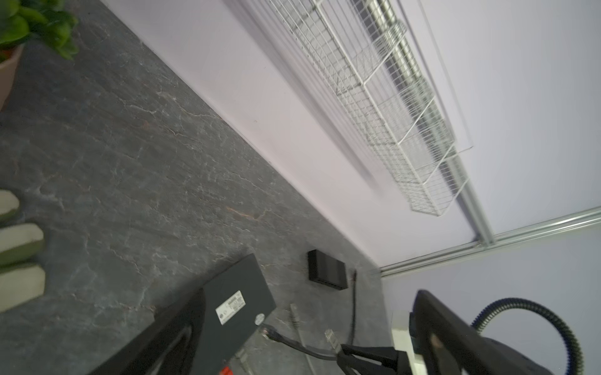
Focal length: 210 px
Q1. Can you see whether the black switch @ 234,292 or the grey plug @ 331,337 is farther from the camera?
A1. grey plug

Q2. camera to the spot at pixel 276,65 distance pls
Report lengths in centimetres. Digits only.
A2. 46

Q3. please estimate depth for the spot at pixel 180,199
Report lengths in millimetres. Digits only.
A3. 349

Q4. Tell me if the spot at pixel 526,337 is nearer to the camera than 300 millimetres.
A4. No.

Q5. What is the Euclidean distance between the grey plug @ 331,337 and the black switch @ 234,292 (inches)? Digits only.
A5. 11

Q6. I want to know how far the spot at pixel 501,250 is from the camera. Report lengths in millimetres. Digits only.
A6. 717

